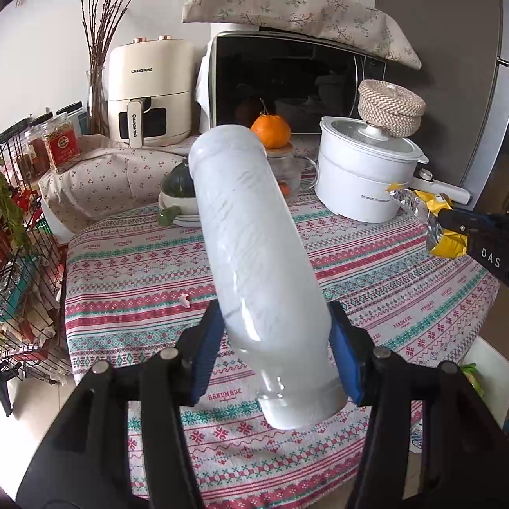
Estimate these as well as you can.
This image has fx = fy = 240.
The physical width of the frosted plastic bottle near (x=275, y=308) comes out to 4.9 centimeters.
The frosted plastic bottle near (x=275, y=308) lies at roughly 10.2 centimeters from the camera.
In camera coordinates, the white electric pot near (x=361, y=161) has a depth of 40.4 centimeters.
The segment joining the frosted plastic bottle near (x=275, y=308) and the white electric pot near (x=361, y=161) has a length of 38.8 centimeters.
